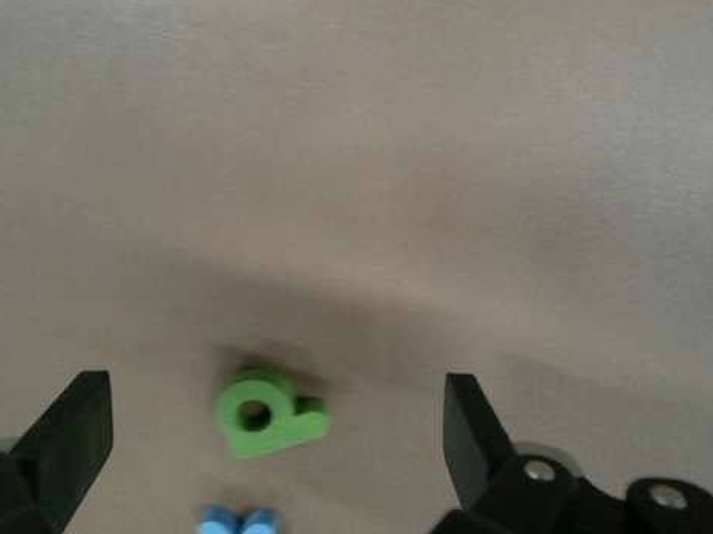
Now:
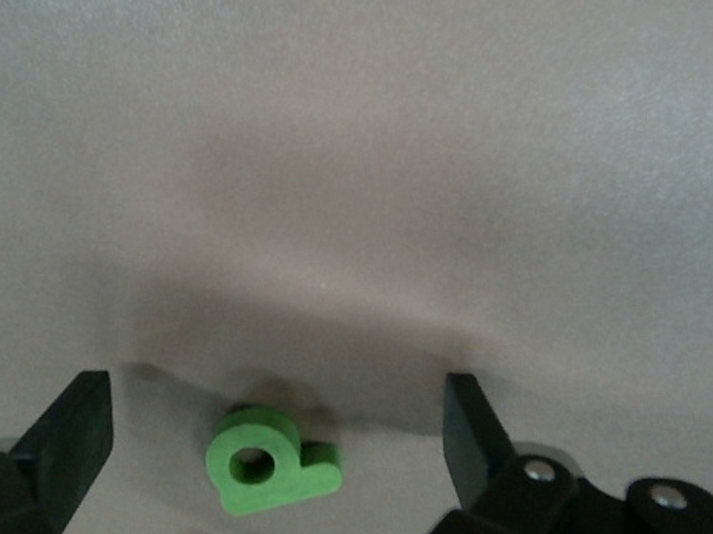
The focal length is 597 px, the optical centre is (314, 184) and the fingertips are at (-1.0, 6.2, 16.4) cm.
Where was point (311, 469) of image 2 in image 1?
[302, 417]
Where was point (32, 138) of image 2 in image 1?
[69, 153]
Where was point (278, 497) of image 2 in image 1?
[276, 443]
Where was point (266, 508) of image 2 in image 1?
[266, 452]
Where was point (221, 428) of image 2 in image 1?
[228, 385]
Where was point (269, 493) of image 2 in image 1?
[268, 439]
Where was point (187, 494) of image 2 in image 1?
[200, 441]
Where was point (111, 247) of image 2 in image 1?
[134, 239]
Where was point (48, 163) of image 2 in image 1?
[82, 172]
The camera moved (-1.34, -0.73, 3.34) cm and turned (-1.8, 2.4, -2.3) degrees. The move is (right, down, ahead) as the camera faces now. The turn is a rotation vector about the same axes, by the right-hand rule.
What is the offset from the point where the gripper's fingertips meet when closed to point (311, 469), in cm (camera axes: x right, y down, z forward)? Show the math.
Same point in image 1: (302, 417)
Lens distortion: small
Corrected for the turn = (302, 417) rotated by (1.8, -2.4, 2.3) degrees = (268, 395)
Disparity in y = 395 − 469 = -74 px
Pixels from centre = 395 − 184 = 211 px
Depth = (focal length × move down − pixels from centre × move ahead) ÷ disparity = (597 × (-0.73) − 211 × 3.34) ÷ (-74) = (-435.81 − 704.74) ÷ (-74) = -1140.55 ÷ (-74) = 15.4 cm
Right of the camera = (x − centre x) × depth ÷ focal length = (311 − 314) × 15.4 ÷ 597 = -0.1 cm
Down from the camera = (y − centre y) × depth ÷ focal length = (469 − 184) × 15.4 ÷ 597 = 7.4 cm
Offset = (right, down, depth) − fingertips = (-0.1, 7.4, 15.4) − (-1.0, 6.2, 16.4) = (0.9, 1.2, -1.0) cm
Between the fingers? maybe
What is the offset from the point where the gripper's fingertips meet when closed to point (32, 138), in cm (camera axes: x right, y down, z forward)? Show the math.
Same point in image 1: (69, 153)
Lens distortion: small
Corrected for the turn = (69, 153) rotated by (1.8, -2.4, 2.3) degrees = (40, 123)
Disparity in y = 123 − 138 = -15 px
Pixels from centre = 123 − 184 = -61 px
Depth = (focal length × move down − pixels from centre × move ahead) ÷ disparity = (597 × (-0.73) − (-61) × 3.34) ÷ (-15) = (-435.81 − (-203.74)) ÷ (-15) = -232.07 ÷ (-15) = 15.5 cm
Right of the camera = (x − centre x) × depth ÷ focal length = (32 − 314) × 15.5 ÷ 597 = -7.3 cm
Down from the camera = (y − centre y) × depth ÷ focal length = (138 − 184) × 15.5 ÷ 597 = -1.2 cm
Offset = (right, down, depth) − fingertips = (-7.3, -1.2, 15.5) − (-1.0, 6.2, 16.4) = (-6.3, -7.4, -0.9) cm
Between the fingers? no
